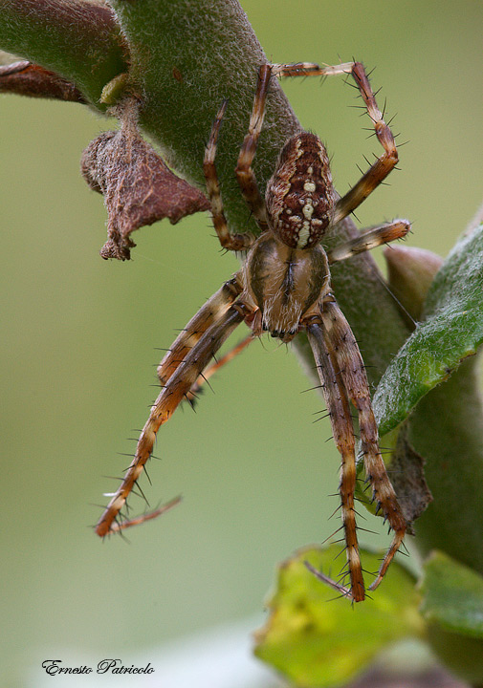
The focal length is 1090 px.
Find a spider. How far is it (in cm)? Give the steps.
Location: (287, 303)
Edges: (295, 66), (318, 574)
Size in pixels = √((318 - 295)² + (574 - 66)²) = 509 px
Actual size ≈ 2.7 cm
Distance from the camera = focal length · actual size / size in pixels = 1090 · 2.7 / 509 = 5.8 cm
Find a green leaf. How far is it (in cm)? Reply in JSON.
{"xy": [332, 622], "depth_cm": 5.9}
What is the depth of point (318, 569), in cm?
5.8
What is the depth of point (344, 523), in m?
0.058
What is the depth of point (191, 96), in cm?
4.5
